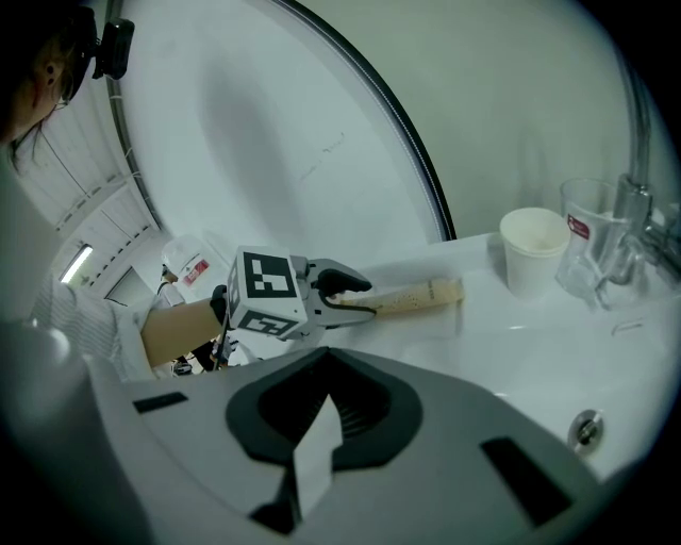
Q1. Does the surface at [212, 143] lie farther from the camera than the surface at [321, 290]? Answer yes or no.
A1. yes

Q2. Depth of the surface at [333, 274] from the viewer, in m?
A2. 0.241 m

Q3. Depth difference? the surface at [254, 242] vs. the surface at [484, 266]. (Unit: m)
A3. 0.350 m

